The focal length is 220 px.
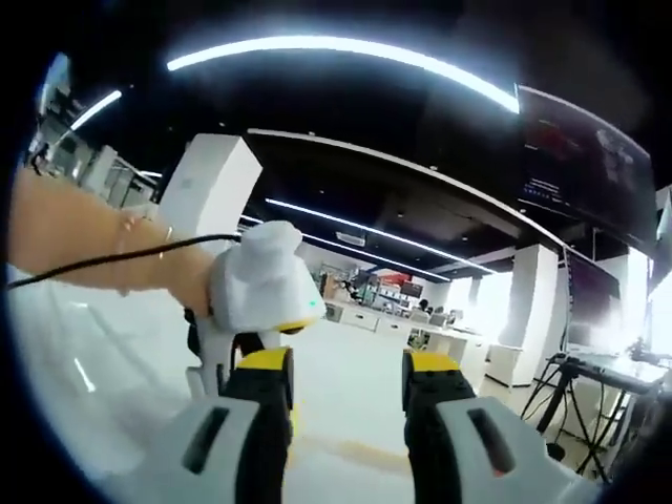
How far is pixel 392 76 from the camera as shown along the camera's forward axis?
161.1 cm

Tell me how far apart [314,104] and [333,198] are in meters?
2.17

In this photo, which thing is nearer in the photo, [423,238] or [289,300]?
[289,300]

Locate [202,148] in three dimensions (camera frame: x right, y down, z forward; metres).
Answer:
(-2.350, -1.708, 2.683)

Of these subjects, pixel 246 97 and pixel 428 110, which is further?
pixel 246 97

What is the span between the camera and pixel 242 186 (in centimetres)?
329.1

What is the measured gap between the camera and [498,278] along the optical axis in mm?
4374

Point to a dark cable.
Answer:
(106, 258)

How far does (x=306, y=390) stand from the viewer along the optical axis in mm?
300

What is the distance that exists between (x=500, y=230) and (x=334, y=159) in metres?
3.13

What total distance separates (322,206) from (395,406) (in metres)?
4.56

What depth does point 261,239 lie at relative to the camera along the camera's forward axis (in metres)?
0.13

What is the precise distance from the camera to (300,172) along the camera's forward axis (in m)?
3.67

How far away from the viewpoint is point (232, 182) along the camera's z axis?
2.98 m

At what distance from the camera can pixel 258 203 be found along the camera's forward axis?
16.186ft

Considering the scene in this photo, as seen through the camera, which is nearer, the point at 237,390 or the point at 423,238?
the point at 237,390

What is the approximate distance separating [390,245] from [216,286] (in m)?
4.99

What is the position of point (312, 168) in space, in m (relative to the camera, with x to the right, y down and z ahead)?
(-0.598, -1.436, 3.461)
